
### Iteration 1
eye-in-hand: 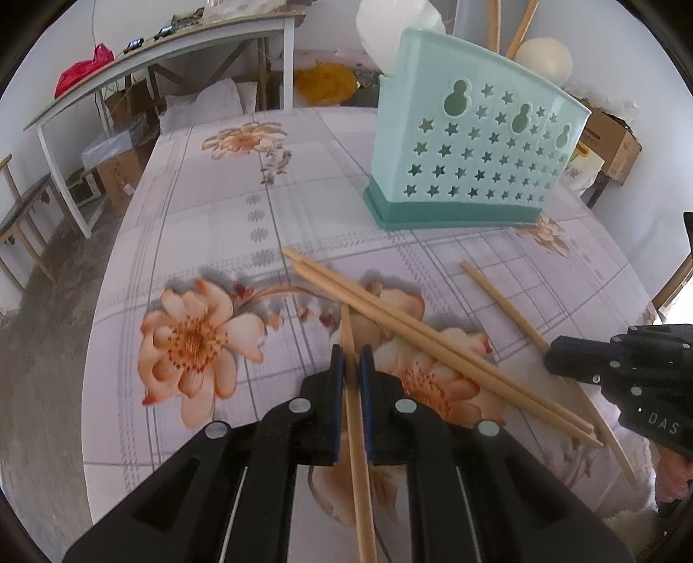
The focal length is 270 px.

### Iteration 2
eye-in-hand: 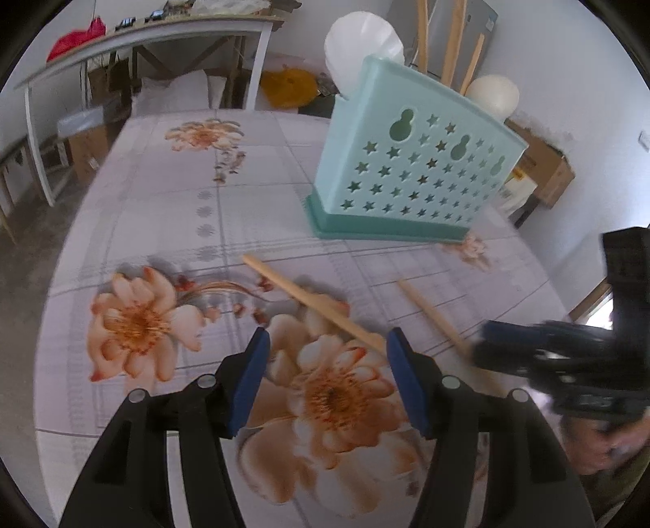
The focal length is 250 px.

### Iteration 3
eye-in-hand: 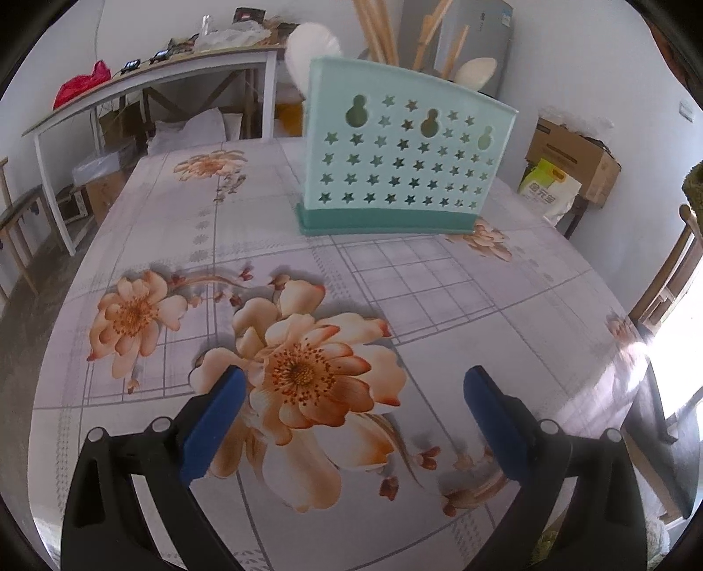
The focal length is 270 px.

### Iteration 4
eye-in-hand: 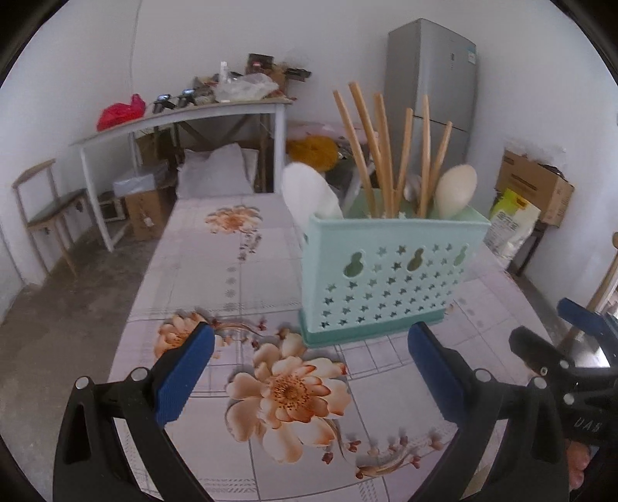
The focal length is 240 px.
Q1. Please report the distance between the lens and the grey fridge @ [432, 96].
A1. ~127.2 centimetres

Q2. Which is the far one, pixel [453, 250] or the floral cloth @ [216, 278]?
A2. the floral cloth @ [216, 278]

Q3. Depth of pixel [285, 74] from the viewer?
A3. ~144.4 centimetres

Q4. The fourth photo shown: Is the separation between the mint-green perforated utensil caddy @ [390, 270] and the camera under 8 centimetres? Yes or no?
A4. no

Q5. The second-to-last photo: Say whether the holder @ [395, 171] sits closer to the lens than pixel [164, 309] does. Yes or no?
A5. no

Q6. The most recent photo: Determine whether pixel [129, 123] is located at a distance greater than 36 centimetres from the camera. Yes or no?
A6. yes

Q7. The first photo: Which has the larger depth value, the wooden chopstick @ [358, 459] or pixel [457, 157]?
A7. pixel [457, 157]

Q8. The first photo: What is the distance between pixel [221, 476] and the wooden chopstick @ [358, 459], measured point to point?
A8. ~6.5 centimetres

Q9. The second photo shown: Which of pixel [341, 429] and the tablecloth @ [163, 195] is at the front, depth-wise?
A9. pixel [341, 429]

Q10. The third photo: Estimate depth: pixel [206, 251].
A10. ~18.9 centimetres

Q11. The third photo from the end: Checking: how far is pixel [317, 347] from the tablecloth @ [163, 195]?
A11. ~19.0 centimetres

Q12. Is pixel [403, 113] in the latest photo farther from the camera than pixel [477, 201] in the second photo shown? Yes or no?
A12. yes

